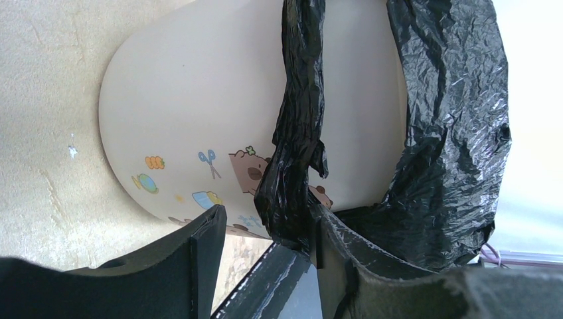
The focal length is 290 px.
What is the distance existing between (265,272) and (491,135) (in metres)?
0.40

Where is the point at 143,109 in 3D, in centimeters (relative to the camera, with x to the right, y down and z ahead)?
(-9.9, -3.6, 19.6)

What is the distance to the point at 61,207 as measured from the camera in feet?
0.66

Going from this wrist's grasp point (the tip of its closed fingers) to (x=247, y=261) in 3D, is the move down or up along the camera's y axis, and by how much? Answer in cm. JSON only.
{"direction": "down", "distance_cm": 12.0}

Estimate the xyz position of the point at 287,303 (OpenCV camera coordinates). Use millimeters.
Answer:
(2, 253, 510)

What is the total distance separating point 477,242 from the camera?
0.441 ft

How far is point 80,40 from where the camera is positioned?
22.0cm

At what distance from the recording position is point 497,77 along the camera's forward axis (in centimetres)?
11.8

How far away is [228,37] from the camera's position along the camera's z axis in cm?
16.3

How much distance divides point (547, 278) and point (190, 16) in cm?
20.5

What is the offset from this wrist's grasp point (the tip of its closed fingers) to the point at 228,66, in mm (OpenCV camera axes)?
(-25, -80, 15)

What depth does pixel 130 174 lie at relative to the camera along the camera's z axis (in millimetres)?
221

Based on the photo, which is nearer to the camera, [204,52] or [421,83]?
[421,83]

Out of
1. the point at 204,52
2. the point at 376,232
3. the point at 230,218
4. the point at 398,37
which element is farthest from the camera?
the point at 230,218

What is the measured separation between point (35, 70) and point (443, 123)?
253 mm

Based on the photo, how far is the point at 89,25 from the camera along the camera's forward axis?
8.92 inches

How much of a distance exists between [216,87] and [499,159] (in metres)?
0.15

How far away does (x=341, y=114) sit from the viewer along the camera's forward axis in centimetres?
13.4

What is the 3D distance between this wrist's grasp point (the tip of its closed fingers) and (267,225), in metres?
0.008

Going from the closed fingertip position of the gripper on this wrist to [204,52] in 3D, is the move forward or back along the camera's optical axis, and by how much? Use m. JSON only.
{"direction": "forward", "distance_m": 0.022}

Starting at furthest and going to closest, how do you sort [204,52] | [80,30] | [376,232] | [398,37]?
[80,30], [204,52], [376,232], [398,37]

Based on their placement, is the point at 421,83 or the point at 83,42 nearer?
the point at 421,83

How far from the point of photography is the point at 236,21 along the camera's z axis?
162 millimetres

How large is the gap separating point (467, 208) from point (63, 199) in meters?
0.26

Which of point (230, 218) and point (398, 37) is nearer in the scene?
point (398, 37)

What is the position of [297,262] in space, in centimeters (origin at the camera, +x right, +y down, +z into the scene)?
(2.4, 19.7, 55.8)

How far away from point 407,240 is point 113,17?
287 millimetres
